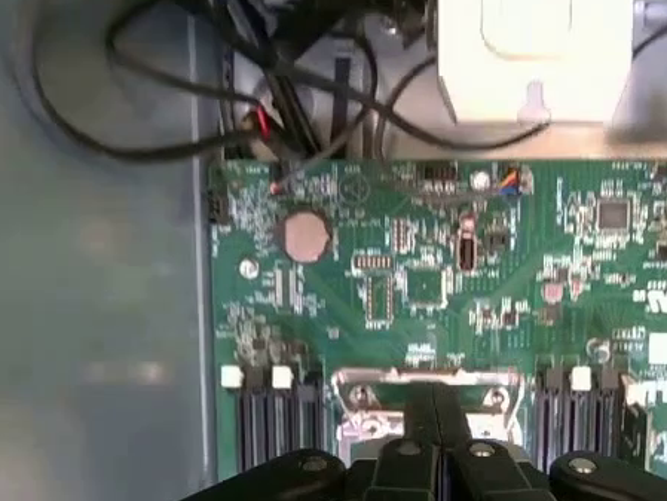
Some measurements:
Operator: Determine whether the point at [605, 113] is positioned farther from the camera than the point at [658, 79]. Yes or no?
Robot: no
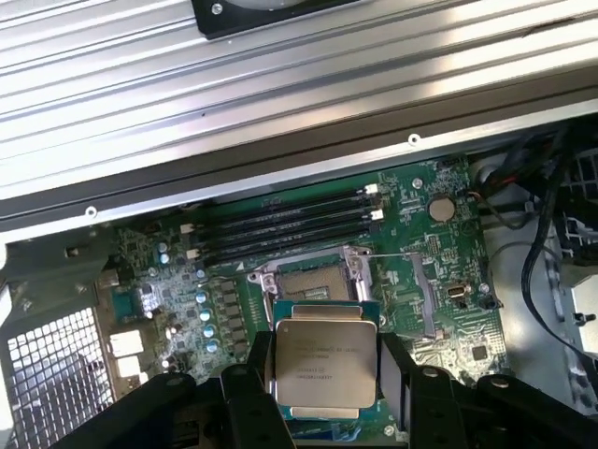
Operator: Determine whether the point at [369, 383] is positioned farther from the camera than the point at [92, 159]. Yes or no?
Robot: no
